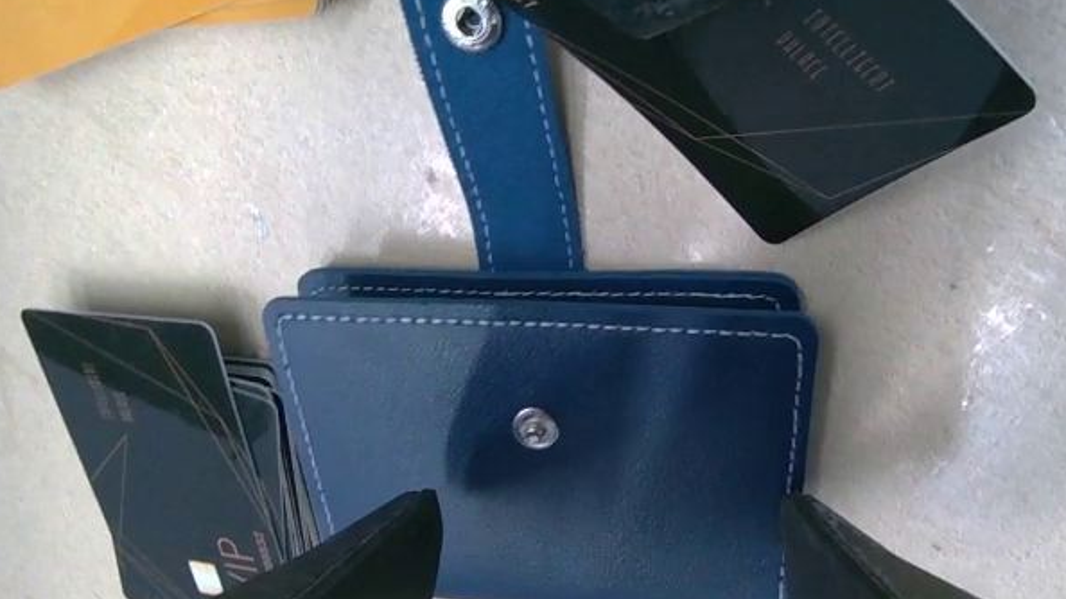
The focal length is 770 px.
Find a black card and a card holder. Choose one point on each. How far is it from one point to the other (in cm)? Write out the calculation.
Black card: at (131, 368), depth ≈ 17.6 cm
Card holder: at (591, 413), depth ≈ 14.6 cm
Gap across the image ≈ 10.9 cm
Depth gap = 17.6 - 14.6 = 3.0 cm
Total distance = √(gap across the image² + depth gap²) = √(10.9² + 3.0²) = 11.3 cm
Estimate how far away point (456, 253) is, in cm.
15.6
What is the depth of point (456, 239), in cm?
15.4
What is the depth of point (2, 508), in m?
0.233
